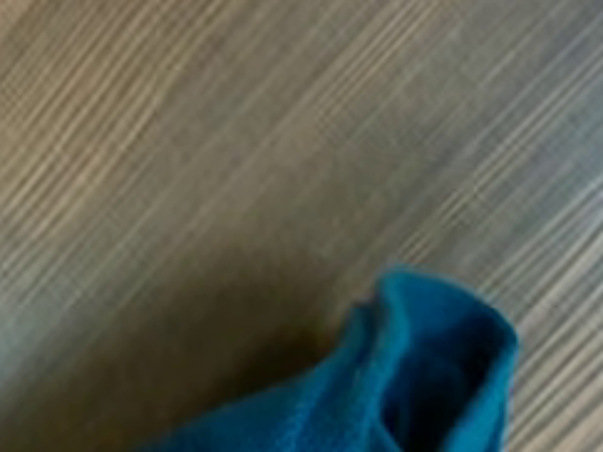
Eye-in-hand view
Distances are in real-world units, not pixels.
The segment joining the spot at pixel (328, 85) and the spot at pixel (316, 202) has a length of 1.3 inches.
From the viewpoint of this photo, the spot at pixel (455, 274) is 9.6 inches away.
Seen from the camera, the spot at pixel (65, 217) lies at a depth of 9.5 inches.
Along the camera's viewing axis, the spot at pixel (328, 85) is 9.5 inches out.
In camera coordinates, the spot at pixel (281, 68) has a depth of 9.5 inches.
